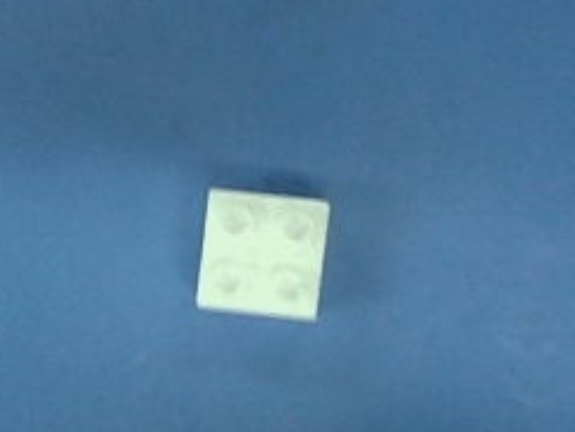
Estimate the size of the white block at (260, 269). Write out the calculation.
Real size ≈ 3.5 cm
Edge pixels: (256, 313), (269, 194)
Size in the image = sqrt((269 - 256)^2 + (313 - 194)^2) = 120 px
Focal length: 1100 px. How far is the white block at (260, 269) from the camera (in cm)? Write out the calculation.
Depth = focal length * real size / size in the image = 1100 * 3.5 / 120 = 32.1 cm
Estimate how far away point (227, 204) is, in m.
0.311
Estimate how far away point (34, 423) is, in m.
0.337
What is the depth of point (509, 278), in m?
0.331
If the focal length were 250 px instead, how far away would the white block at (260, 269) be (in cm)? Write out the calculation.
Depth = focal length * real size / size in the image = 250 * 3.5 / 120 = 7.3 cm
